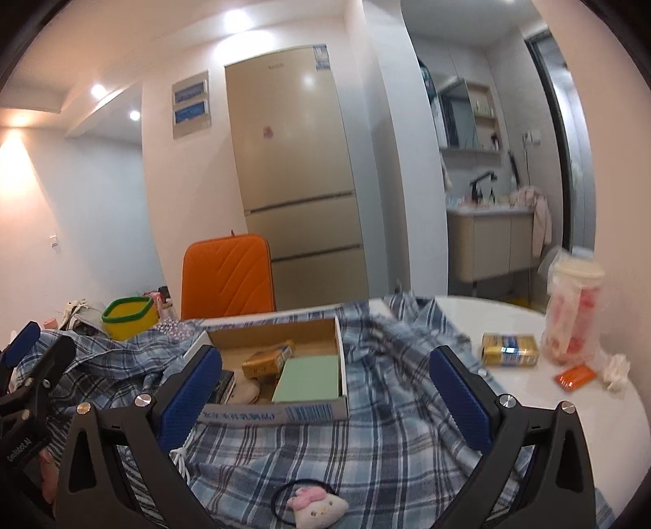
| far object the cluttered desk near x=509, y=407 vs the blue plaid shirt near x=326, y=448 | The blue plaid shirt. |
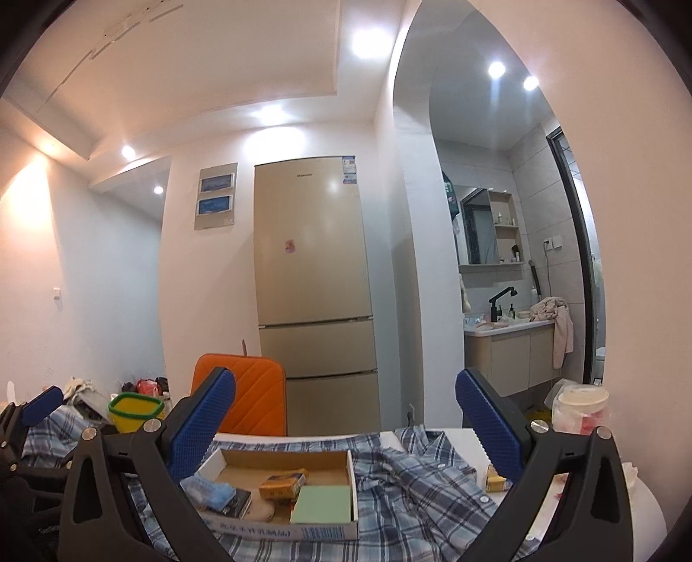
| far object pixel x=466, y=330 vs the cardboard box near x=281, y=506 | Pixel x=466, y=330. |
